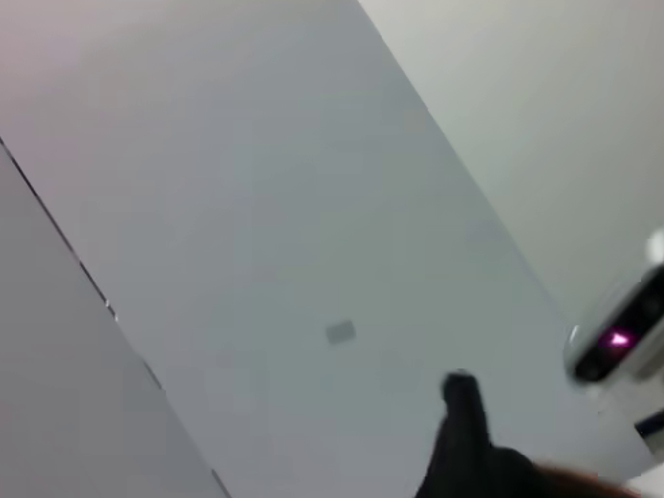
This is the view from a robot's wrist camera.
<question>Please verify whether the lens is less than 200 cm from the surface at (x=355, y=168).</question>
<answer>Yes.</answer>
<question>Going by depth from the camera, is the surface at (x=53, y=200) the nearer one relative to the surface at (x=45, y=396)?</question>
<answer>No.</answer>
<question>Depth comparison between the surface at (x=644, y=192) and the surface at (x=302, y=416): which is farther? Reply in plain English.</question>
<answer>Between the surface at (x=644, y=192) and the surface at (x=302, y=416), the one lying at greater depth is the surface at (x=644, y=192).</answer>
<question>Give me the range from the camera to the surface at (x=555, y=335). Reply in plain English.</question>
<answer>Measured from the camera, the surface at (x=555, y=335) is 86.0 cm away.</answer>
